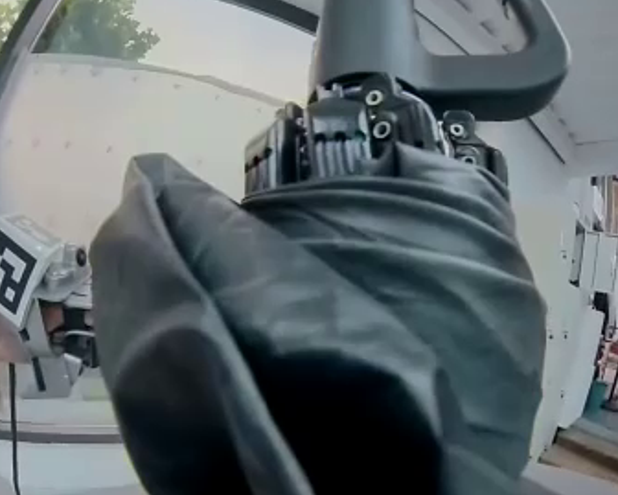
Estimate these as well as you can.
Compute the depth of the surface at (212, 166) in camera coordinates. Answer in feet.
4.2 ft
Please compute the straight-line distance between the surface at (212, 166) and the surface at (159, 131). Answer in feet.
0.9 ft
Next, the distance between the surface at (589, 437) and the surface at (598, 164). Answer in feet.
8.1 ft
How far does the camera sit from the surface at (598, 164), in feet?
5.7 ft
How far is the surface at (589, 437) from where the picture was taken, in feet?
3.6 ft
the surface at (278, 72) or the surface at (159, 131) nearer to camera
The surface at (159, 131)
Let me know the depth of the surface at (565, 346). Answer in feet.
3.8 ft
